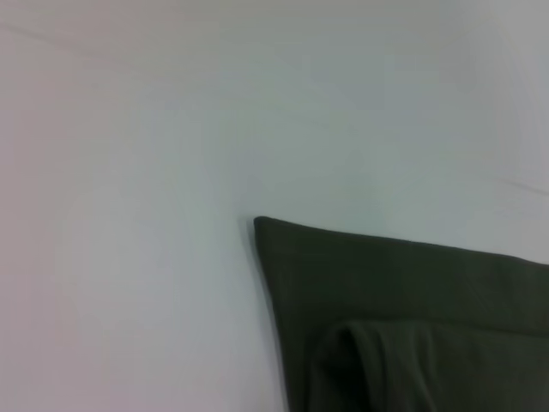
(1) Give me the range from the camera to point (321, 254). [millimeters]
Solution: Approx. 276 millimetres.
(2) Could you work out the distance between point (128, 343) and point (143, 193) (millimeters)?
Solution: Approx. 74 millimetres.
(3) Is it point (450, 93) or point (128, 343) that's closer to the camera?
Solution: Point (128, 343).
(4) What depth would a depth sensor at the camera report for point (259, 356) (millimeters)?
Solution: Approx. 232 millimetres.
(5) distance from point (321, 254) to point (243, 243) (millimeters)?
Solution: Approx. 43 millimetres.
(6) Can you tell me whether point (58, 342) or point (243, 243) is closer to the camera?
Solution: Point (58, 342).
(7) Guess how far point (143, 193) is from the lens. [millimeters]
Solution: Approx. 251 millimetres.
(8) Not the pixel distance, the real one: how far is point (259, 356) from point (450, 93) (millimeters)?
Solution: Approx. 315 millimetres.
